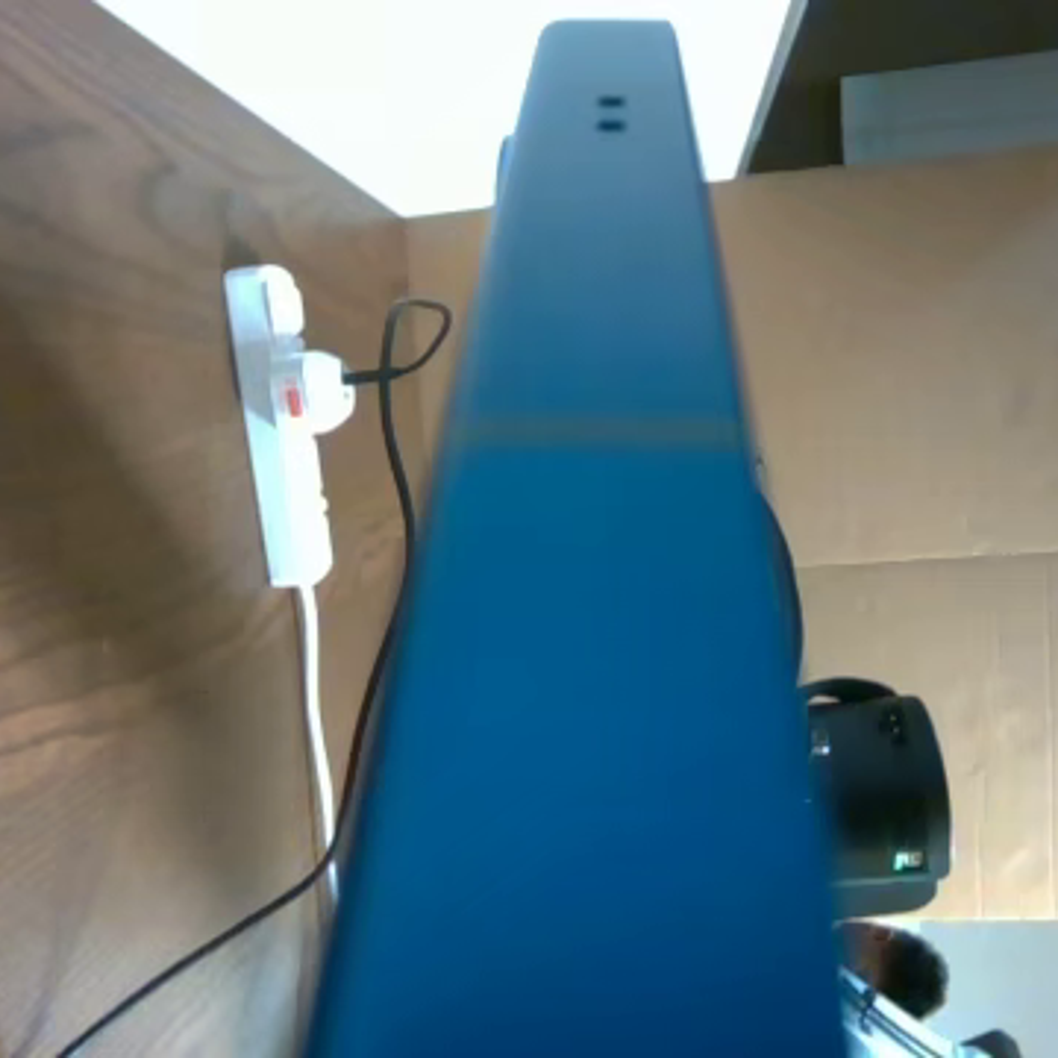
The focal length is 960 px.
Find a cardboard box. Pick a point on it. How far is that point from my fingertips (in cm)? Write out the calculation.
Where the fingertips would meet: pixel (571, 868), depth ~ 9.5 cm
Cardboard box: pixel (947, 283), depth ~ 94.1 cm
Ahead = object depth - fingertip depth = 94.1 - 9.5 = 84.6 cm
Right of the fingertips ~ 36.3 cm
Down from the fingertips ~ -27.7 cm
Distance = sqrt(ahead**2 + right**2 + down**2) = sqrt(84.6**2 + 36.3**2 + (-27.7)**2) = 96.1 cm
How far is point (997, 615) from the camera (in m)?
0.985
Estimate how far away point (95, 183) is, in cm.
45.7
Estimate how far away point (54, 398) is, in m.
0.414
